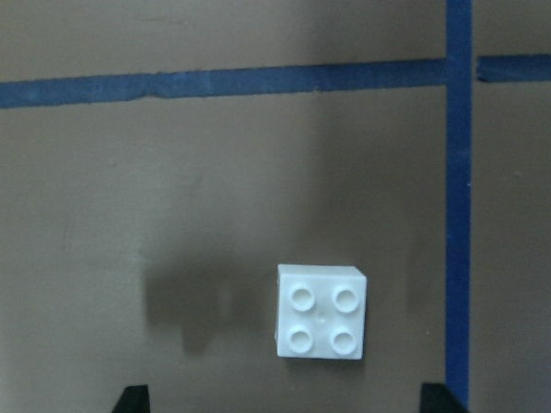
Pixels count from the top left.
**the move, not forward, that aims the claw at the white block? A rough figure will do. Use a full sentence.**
The in-plane displacement between the gripper axis and the white block amounts to 1 cm right and 3 cm up.

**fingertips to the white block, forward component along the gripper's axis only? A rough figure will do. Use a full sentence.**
The approach-axis offset between the TCP and the white block is 1 cm.

